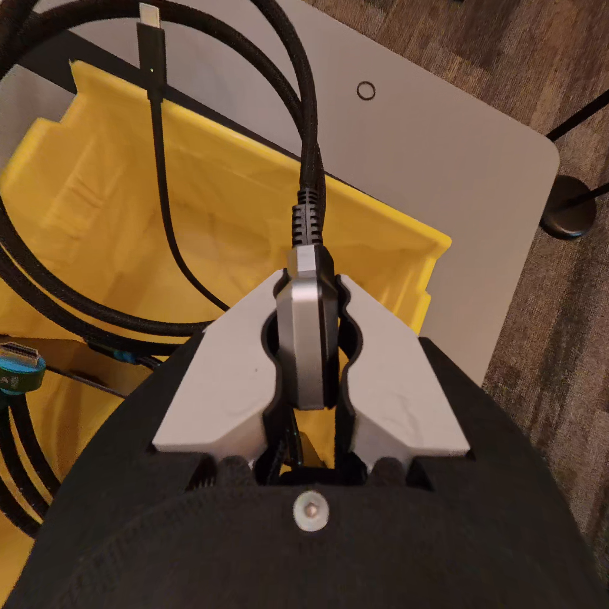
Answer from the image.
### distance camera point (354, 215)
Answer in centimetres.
16.9 centimetres, roughly.

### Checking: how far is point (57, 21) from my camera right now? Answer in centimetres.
Maybe 12.7 centimetres.

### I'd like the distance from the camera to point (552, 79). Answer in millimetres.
1161 millimetres from the camera.

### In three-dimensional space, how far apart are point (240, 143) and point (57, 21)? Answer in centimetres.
Roughly 8.3 centimetres in a straight line.

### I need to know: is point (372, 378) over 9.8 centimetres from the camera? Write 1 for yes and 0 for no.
0

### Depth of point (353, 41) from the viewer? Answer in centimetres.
I'd say 28.7 centimetres.

